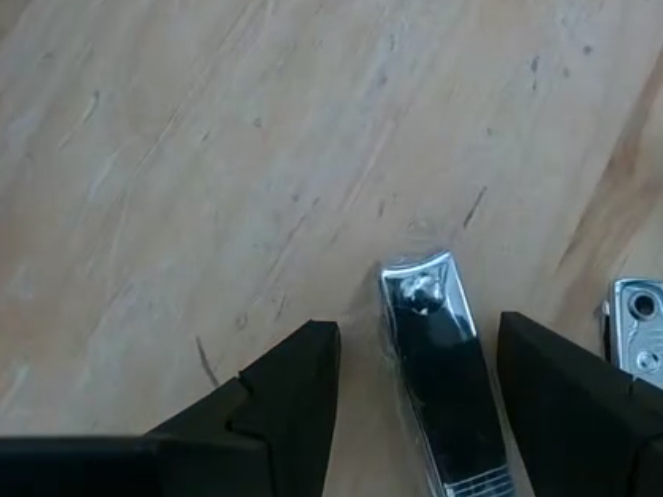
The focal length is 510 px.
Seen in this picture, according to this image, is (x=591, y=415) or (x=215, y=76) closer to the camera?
(x=591, y=415)

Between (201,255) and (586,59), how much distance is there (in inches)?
3.52

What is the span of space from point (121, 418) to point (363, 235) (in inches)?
2.33

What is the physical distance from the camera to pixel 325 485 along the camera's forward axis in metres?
0.099

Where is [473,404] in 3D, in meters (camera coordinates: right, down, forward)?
(0.027, 0.029, 0.095)

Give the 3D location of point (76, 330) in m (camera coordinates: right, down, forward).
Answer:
(-0.051, 0.016, 0.105)

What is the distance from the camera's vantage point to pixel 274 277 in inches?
4.06

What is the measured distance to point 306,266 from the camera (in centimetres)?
10.3

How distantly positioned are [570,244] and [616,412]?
0.045m

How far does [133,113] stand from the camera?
0.355ft

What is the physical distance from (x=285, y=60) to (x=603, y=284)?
0.080 metres

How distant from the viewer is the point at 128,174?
0.107 m

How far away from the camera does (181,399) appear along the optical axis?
102mm

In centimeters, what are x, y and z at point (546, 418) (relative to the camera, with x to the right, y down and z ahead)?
(3.4, 2.7, 7.9)

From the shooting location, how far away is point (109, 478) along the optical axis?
38mm

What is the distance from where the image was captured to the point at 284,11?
0.358 ft

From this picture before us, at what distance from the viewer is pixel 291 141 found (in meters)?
0.106

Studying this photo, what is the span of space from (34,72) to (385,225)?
0.080 meters

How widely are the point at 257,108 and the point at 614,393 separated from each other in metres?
0.083

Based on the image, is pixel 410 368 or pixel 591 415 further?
pixel 410 368
